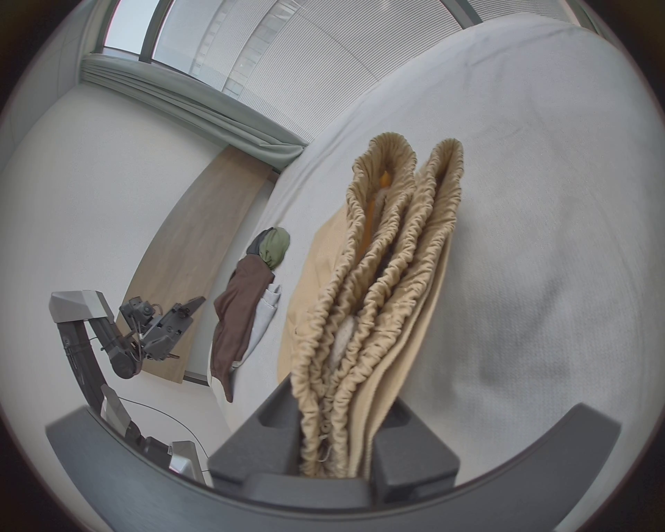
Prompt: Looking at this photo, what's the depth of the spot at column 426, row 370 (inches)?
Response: approx. 4.5 inches

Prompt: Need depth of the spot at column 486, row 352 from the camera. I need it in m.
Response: approx. 0.088 metres

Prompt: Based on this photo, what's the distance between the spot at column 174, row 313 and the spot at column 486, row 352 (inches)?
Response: approx. 16.6 inches

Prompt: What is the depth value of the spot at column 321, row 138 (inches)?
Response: approx. 33.8 inches

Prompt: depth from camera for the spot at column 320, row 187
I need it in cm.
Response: approx. 45.0 centimetres

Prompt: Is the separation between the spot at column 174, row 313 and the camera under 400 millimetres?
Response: yes

